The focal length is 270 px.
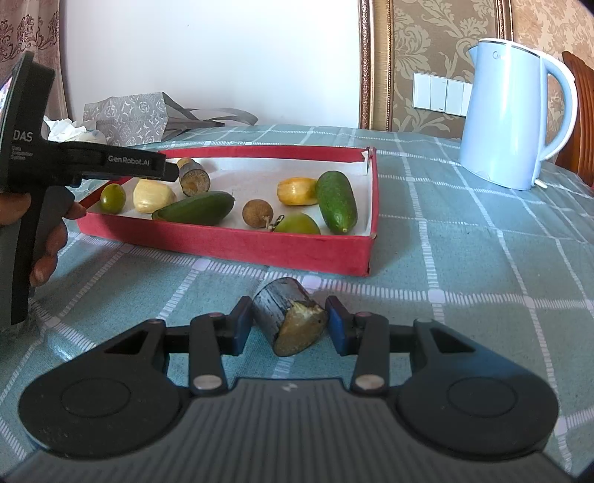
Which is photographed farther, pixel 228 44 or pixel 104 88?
pixel 104 88

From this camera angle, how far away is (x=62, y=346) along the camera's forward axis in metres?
0.136

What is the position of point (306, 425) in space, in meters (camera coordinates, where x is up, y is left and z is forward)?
(-0.037, -0.003, 0.044)

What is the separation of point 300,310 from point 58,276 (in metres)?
0.245

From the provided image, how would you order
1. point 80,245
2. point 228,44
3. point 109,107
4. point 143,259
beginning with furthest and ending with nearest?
point 228,44 → point 109,107 → point 80,245 → point 143,259

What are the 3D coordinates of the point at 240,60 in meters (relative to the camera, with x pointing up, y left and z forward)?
(0.516, 0.141, 0.693)

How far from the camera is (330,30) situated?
0.594 metres

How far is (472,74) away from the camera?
484 mm

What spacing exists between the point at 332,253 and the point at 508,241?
19.7 centimetres

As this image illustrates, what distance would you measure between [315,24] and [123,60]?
0.711 metres

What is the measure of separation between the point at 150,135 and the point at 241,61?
37.0cm

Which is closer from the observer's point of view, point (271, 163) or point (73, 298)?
point (73, 298)

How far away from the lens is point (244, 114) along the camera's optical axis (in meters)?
0.610

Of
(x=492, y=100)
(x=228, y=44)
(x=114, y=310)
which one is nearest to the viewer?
(x=114, y=310)

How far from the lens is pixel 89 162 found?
14.7 centimetres

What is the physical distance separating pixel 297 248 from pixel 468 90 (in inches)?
25.76

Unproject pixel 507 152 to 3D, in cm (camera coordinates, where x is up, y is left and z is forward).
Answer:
(12.6, -33.3, 30.8)

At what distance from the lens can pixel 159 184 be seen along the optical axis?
27.9 centimetres

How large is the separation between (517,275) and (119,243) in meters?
0.375

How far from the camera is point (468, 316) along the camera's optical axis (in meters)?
0.152

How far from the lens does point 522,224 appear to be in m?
0.240

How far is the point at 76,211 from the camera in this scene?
0.188m

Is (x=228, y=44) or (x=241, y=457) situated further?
(x=228, y=44)
